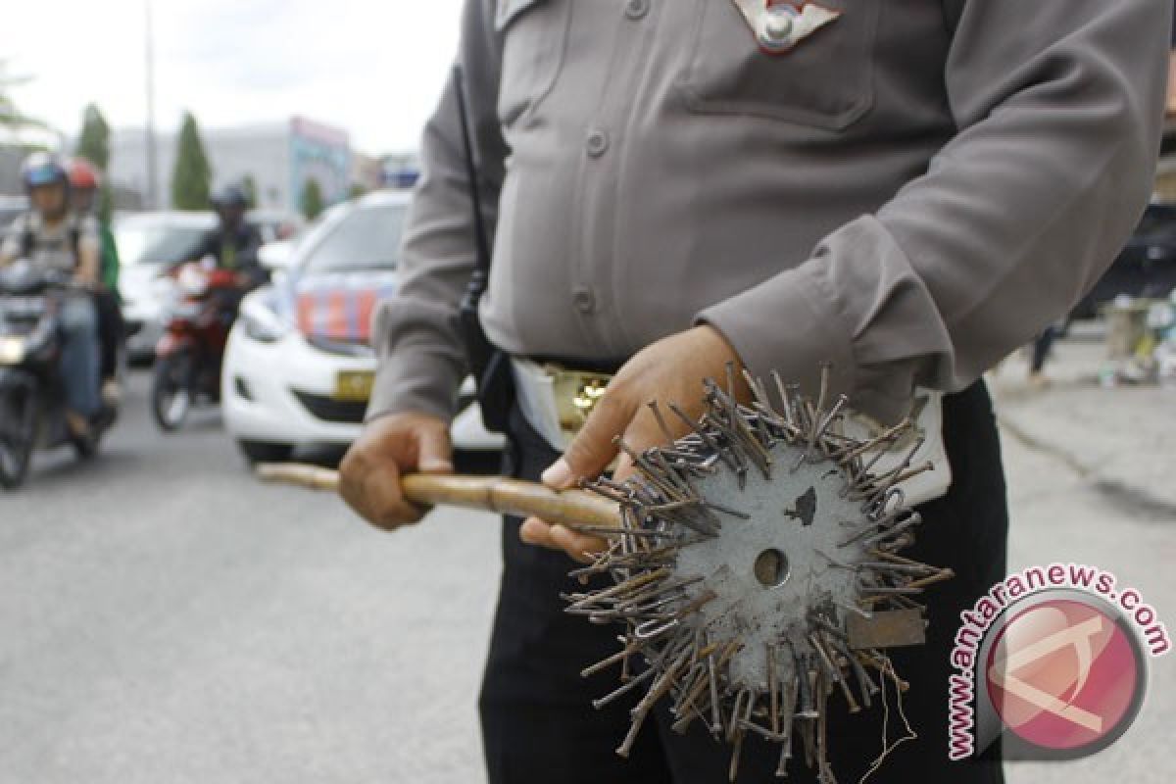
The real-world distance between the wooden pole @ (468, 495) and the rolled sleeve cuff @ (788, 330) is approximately 0.34 m.
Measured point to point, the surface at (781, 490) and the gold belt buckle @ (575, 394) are 0.32 m apart.
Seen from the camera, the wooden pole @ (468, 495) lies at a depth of 1.89 m.
